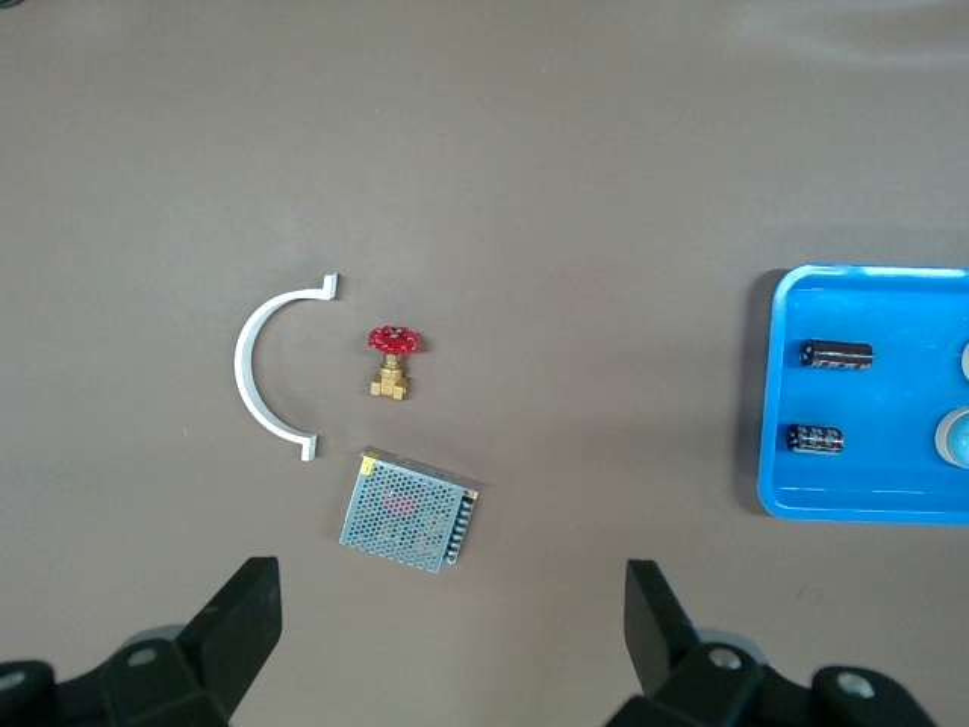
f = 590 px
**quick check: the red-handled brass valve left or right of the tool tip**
left

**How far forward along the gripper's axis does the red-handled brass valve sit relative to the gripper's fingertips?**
0.437 m

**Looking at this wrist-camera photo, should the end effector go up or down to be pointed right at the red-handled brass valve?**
up

